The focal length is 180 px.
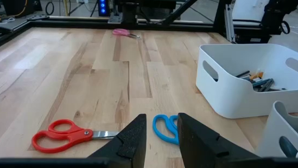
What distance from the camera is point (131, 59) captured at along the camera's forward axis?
465 millimetres

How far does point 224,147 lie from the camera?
64 millimetres

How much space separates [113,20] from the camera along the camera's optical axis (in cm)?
70.8

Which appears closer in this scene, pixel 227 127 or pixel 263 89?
pixel 227 127

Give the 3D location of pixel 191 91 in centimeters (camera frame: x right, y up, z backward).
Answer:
(8.6, -1.4, -35.6)

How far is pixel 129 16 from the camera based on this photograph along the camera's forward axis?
0.67 metres

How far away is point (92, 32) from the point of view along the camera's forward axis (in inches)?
25.00

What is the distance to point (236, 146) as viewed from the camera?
0.215 ft

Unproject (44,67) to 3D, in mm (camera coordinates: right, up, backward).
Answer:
(-243, 38, -404)

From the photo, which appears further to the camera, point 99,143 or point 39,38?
point 39,38

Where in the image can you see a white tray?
[232, 93]

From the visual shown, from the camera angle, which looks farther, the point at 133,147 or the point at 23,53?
the point at 23,53

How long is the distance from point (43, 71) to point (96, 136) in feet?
0.81

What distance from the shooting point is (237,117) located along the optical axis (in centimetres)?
28.8

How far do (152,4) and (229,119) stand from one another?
959 mm

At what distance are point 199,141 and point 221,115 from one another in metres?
0.25

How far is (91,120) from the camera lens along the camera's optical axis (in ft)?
0.88

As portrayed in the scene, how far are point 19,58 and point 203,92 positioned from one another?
448 mm
